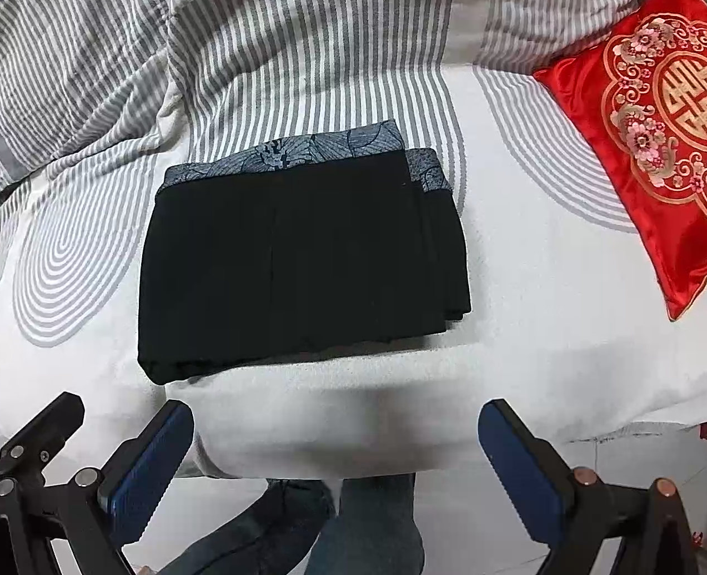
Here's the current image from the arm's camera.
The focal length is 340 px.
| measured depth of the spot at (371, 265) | 25 cm |
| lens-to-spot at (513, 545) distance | 68 cm |
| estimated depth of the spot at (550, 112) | 38 cm |
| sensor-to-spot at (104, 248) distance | 37 cm |
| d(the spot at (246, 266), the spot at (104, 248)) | 28 cm |
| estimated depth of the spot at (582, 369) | 29 cm |
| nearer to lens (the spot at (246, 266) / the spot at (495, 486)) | the spot at (246, 266) |
